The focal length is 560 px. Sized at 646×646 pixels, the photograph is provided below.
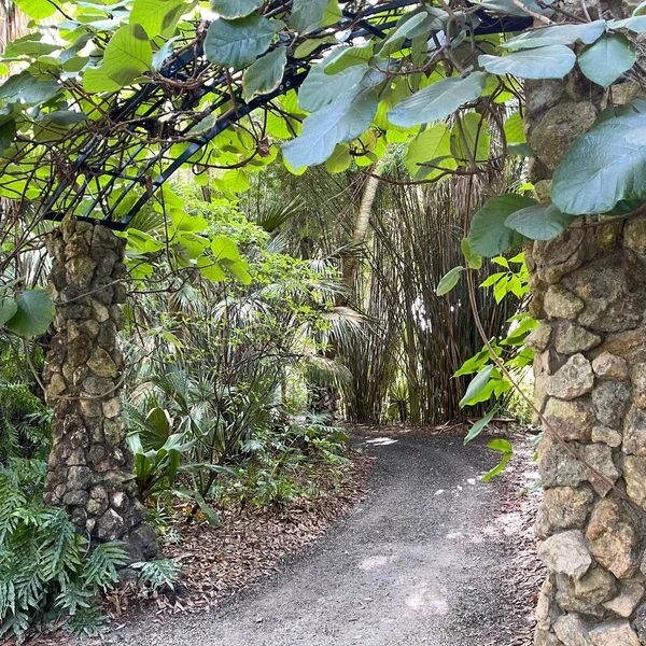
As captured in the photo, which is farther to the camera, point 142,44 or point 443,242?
point 443,242

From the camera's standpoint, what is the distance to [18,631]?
1888 millimetres

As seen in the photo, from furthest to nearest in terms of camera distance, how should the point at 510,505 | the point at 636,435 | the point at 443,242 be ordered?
the point at 443,242, the point at 510,505, the point at 636,435

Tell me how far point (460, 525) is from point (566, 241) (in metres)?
2.62

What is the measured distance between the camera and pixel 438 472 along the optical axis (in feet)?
13.6

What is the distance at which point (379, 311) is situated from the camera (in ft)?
19.9

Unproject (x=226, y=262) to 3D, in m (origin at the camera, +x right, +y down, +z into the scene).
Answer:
(-0.35, -0.22, 2.04)

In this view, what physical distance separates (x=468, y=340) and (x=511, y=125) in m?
4.37

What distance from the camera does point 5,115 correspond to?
120 cm

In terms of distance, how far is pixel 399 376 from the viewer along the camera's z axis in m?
6.36

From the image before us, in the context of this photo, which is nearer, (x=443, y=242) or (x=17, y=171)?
(x=17, y=171)

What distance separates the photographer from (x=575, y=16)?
0.79 metres

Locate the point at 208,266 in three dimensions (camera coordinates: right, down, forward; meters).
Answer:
(-0.42, -0.21, 2.05)

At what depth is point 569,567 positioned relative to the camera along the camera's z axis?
844 millimetres

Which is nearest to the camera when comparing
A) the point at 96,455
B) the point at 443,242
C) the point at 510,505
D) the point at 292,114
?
the point at 292,114

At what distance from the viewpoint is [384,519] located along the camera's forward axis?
3.33 meters

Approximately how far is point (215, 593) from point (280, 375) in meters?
1.79

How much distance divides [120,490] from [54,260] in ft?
2.97

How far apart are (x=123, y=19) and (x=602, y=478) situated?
110cm

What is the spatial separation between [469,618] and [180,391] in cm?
220

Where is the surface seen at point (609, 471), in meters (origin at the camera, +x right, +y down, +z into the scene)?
(0.43, 0.22, 0.82)

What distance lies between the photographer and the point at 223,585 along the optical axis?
8.10ft
